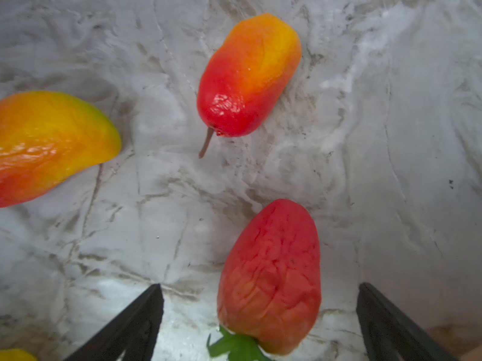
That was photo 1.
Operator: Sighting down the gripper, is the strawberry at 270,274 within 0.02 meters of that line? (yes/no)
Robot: yes
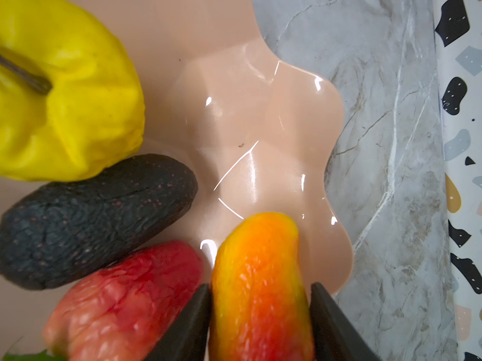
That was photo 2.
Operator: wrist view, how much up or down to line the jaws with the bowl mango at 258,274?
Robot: up by 0.019 meters
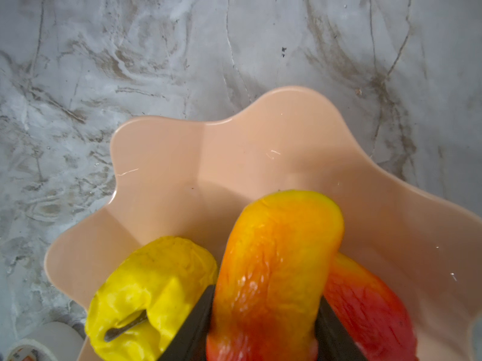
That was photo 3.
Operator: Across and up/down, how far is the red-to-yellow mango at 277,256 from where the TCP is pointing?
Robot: right by 0.007 meters, up by 0.031 meters
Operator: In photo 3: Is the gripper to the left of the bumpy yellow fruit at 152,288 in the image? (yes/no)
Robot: no
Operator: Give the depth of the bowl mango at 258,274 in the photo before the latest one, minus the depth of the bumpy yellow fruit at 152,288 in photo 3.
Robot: -0.022 meters
